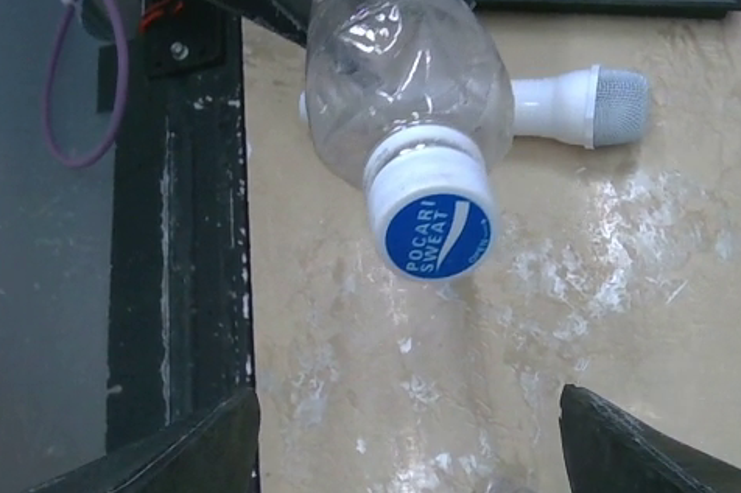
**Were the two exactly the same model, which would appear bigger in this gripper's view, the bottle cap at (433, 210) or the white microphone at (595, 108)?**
The bottle cap.

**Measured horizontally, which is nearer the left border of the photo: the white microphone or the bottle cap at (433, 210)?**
The bottle cap.

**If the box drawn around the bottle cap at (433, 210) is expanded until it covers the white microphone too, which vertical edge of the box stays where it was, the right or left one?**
Left.

